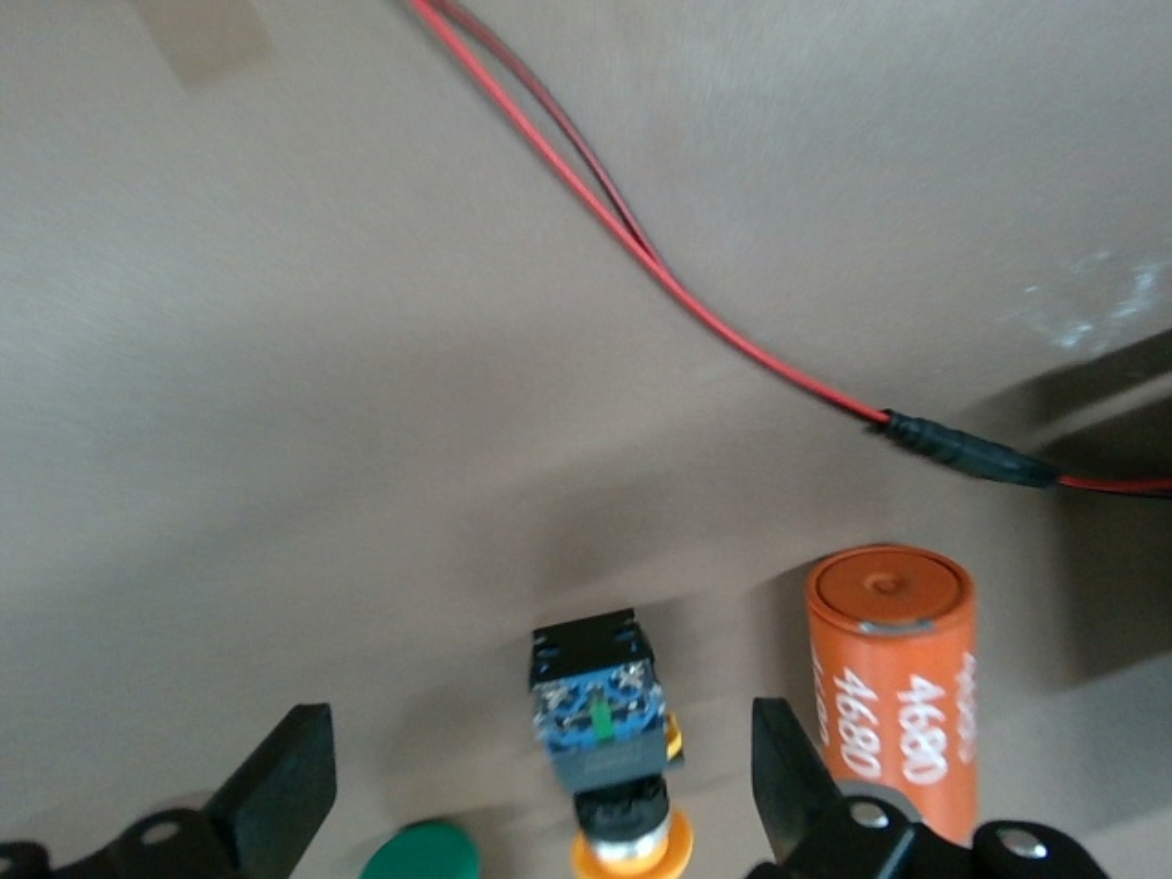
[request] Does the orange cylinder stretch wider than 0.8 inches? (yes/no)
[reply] Yes
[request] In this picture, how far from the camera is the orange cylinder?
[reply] Approx. 7.6 inches
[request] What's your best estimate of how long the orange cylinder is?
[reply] Approx. 2.7 inches
